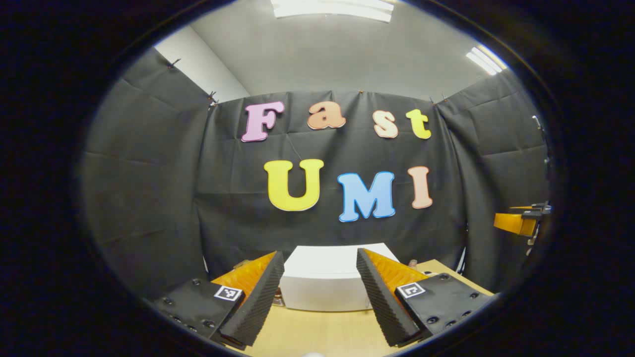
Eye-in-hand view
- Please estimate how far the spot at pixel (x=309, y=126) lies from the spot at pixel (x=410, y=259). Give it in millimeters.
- 1277 millimetres
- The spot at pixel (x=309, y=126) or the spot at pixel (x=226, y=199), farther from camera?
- The spot at pixel (x=309, y=126)
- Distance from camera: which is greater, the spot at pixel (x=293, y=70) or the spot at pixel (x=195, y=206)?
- The spot at pixel (x=293, y=70)
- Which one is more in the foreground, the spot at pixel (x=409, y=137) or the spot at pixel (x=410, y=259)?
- The spot at pixel (x=410, y=259)
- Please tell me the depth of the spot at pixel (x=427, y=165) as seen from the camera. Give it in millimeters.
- 980 millimetres
